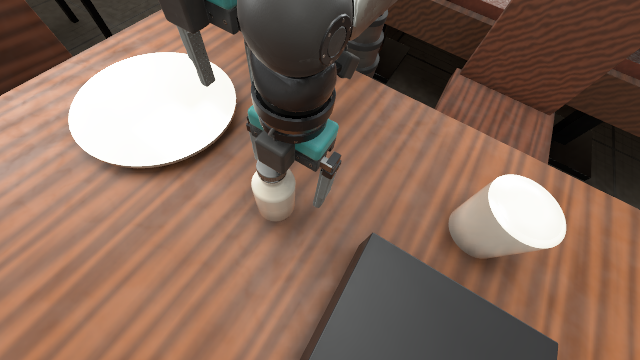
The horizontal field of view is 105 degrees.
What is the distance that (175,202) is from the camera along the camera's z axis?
0.369 m

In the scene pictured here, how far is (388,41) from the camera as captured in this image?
6.210ft

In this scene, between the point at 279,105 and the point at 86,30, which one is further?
the point at 86,30

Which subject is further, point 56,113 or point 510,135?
point 510,135

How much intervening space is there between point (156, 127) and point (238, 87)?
0.166 m

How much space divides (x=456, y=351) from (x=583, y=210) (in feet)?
1.295

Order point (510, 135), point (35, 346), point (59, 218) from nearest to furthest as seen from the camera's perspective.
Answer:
point (35, 346)
point (59, 218)
point (510, 135)

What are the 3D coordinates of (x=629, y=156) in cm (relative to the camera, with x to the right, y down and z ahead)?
(206.1, -15.6, 165.5)

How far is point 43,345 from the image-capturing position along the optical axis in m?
0.278

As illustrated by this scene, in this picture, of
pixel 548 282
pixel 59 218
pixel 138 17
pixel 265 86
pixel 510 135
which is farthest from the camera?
pixel 138 17

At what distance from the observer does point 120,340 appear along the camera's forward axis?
0.287 meters

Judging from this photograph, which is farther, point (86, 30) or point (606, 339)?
point (86, 30)

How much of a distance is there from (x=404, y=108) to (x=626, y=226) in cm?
43.6

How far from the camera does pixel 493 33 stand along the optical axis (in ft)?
3.036

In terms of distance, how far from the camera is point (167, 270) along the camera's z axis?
12.83 inches

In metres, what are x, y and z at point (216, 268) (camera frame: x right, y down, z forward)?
(-0.139, 0.119, 0.333)

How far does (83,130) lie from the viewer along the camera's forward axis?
387mm

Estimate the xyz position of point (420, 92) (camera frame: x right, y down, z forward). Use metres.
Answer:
(0.698, -0.607, 1.725)

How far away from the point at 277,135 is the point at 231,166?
22.3 centimetres

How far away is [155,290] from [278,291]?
0.154 meters

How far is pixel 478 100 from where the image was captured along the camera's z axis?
1029 mm

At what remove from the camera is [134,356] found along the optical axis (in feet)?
0.925

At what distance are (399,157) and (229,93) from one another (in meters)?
0.331
